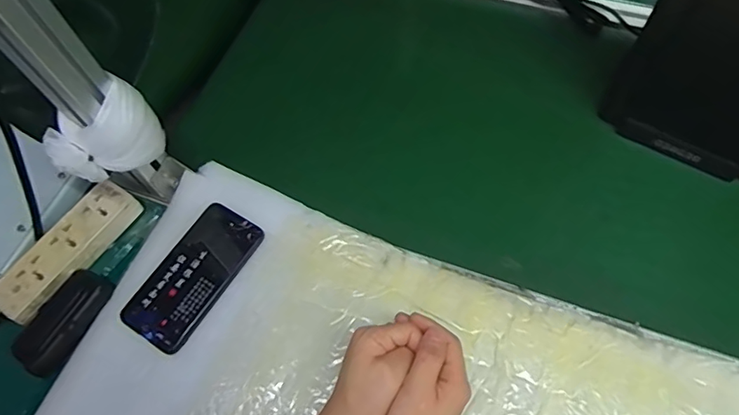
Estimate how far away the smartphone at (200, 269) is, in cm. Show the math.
Opposite edges: (238, 214), (145, 338)
Actual size across the view ~ 16.4 cm
Apparent size = sqrt((238 - 145)**2 + (338 - 214)**2) = 155 px
Focal length ~ 520 px
Distance from the camera = focal length * actual size / apparent size = 520 * 16.4 / 155 = 55.0 cm
